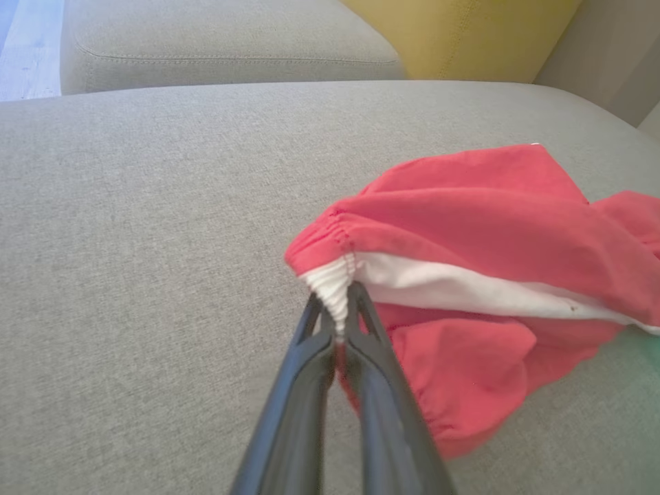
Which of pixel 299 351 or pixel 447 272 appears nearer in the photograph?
pixel 299 351

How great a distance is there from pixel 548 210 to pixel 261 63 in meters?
0.505

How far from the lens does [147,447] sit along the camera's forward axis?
0.431 ft

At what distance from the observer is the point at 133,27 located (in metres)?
0.471

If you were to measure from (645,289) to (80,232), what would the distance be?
31.8 centimetres

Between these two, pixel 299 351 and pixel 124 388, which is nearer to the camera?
pixel 299 351

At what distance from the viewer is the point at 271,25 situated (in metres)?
0.549

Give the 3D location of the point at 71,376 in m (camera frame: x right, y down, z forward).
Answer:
(-0.112, 0.056, 0.142)

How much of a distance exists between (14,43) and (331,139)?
1.463 m

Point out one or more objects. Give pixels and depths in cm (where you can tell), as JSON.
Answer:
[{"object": "red cloth", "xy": [489, 233], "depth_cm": 12.6}, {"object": "gathered white band", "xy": [333, 292]}]

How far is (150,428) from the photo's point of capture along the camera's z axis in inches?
5.34

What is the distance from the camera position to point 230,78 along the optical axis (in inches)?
19.89

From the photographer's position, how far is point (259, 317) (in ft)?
0.574

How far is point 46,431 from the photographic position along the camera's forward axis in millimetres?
128

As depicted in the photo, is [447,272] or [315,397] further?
[447,272]

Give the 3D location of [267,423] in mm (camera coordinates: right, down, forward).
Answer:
(-11, 33, 61)

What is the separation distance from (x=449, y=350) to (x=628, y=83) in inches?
33.45

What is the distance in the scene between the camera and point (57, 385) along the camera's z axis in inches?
5.46
